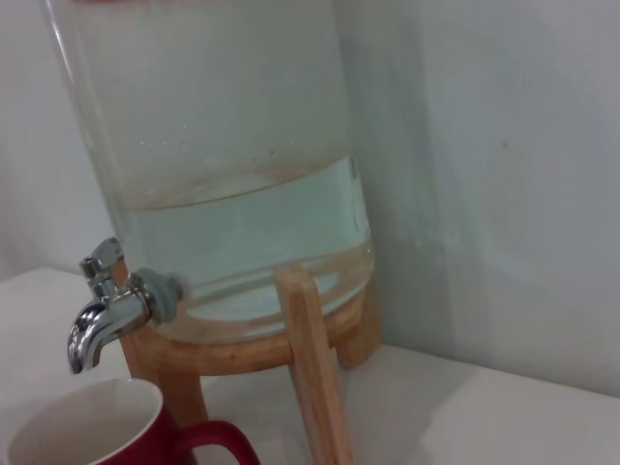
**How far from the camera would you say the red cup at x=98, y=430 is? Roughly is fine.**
Roughly 0.33m.

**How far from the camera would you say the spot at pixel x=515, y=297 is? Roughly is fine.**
Roughly 0.40m.

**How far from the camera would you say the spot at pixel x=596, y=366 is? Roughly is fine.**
Roughly 0.39m.

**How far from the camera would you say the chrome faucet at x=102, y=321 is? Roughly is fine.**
Roughly 0.30m.

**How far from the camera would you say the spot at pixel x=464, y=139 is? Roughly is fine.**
Roughly 0.38m.

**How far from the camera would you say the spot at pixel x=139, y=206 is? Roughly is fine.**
Roughly 0.31m.

